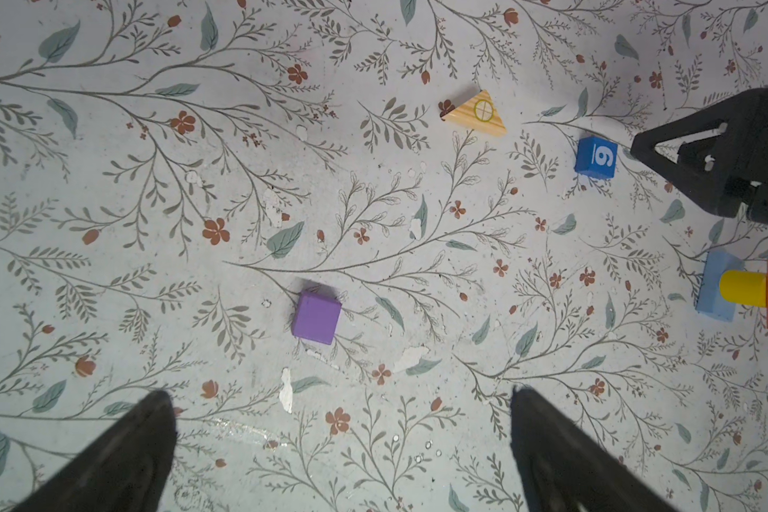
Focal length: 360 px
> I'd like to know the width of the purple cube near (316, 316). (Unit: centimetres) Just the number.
3.1
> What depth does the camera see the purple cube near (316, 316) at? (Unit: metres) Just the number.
0.259
